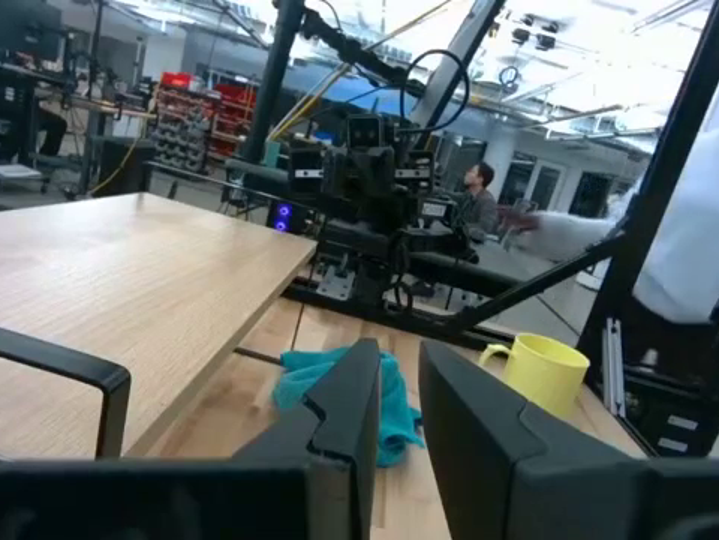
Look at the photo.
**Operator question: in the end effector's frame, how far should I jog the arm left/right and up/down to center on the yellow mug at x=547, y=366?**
Right by 18.1 centimetres / down by 19.8 centimetres

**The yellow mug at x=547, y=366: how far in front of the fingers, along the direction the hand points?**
Approximately 33.0 centimetres

